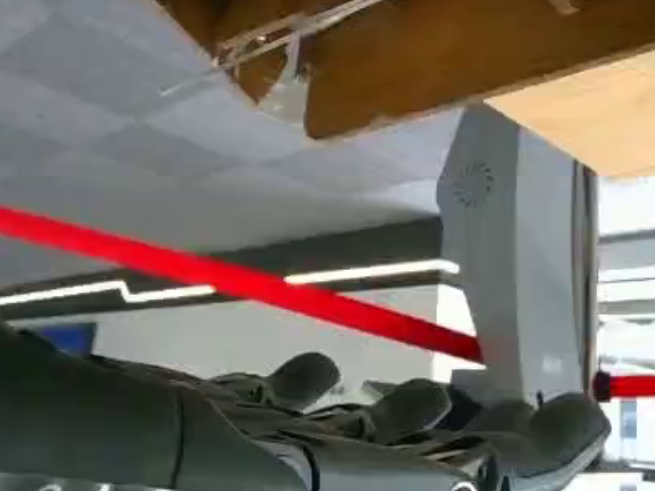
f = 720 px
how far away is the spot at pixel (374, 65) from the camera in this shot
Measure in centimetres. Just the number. 21.7
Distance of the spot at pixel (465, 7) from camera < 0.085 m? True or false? False
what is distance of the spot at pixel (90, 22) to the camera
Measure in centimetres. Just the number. 209.7
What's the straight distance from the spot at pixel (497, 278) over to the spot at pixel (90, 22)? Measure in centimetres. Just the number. 142.7
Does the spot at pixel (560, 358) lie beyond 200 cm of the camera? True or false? False
